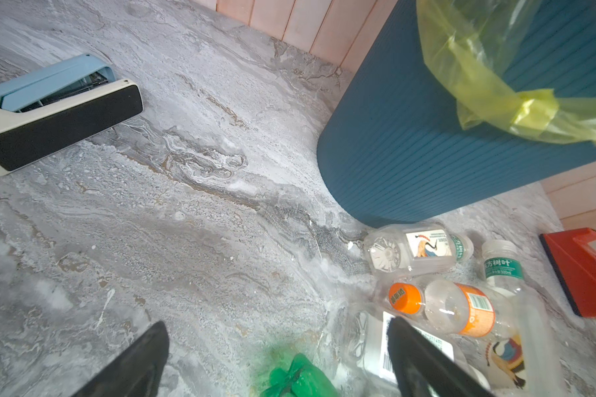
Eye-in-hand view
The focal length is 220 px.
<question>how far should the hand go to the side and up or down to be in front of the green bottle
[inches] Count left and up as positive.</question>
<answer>[-0.9, -4.4]</answer>
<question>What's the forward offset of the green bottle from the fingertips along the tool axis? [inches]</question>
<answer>1.5</answer>
